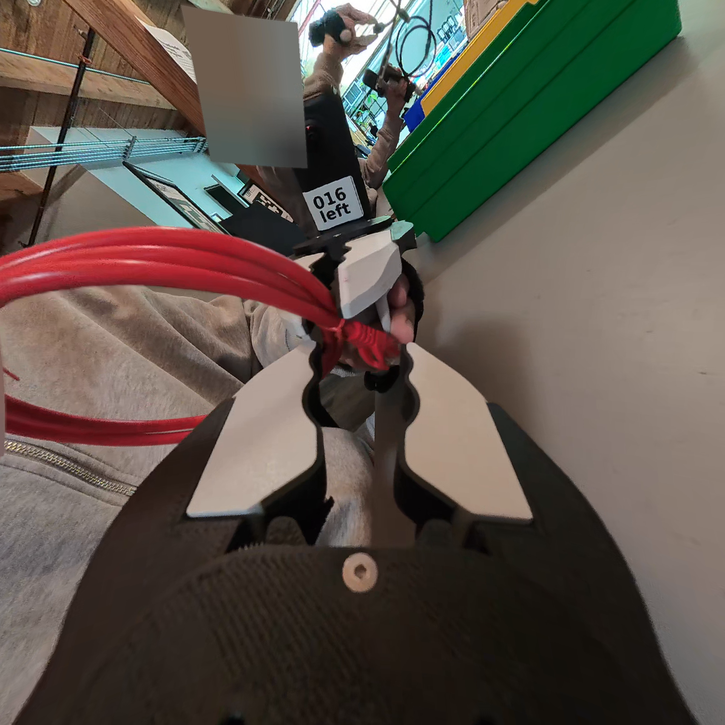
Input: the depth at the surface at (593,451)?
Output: 12.6 cm.
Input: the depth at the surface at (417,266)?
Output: 40.5 cm.
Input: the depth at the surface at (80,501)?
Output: 19.5 cm.
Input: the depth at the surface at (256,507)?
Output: 6.4 cm.
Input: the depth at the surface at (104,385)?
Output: 25.0 cm.
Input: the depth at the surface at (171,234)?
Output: 7.9 cm.
